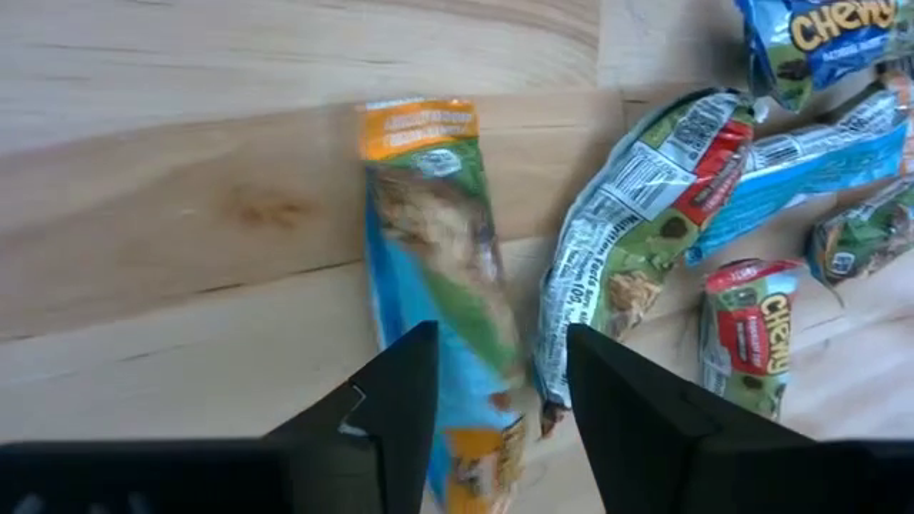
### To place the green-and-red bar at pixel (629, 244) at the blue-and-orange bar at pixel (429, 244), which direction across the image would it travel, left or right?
left

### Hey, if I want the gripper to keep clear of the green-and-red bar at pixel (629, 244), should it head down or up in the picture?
down

